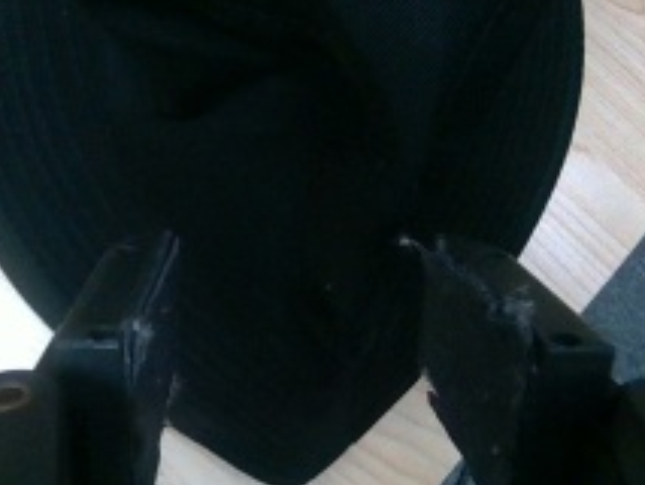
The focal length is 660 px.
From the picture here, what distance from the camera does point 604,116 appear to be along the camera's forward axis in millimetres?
289

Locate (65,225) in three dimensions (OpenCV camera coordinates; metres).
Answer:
(-0.092, -0.006, 0.224)

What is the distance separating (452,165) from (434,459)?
116mm

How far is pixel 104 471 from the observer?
0.075 m

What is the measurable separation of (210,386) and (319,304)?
49 mm

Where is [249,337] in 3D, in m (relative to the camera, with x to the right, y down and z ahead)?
(-0.027, 0.035, 0.235)

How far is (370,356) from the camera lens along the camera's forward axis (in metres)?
0.244

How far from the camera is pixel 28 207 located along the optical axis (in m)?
0.222

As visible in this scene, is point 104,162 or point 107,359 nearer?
point 107,359

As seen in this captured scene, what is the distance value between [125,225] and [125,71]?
5.3 centimetres

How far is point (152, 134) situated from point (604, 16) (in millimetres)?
195

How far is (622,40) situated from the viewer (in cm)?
29.2

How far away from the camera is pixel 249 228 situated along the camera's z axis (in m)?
0.228

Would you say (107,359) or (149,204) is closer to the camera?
(107,359)

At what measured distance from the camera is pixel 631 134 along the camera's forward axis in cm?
29.2

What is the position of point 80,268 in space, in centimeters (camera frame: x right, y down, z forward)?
(-8.7, 0.9, 22.5)

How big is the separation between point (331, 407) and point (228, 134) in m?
0.106

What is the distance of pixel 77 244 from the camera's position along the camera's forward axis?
0.736ft

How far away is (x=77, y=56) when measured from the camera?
0.216m
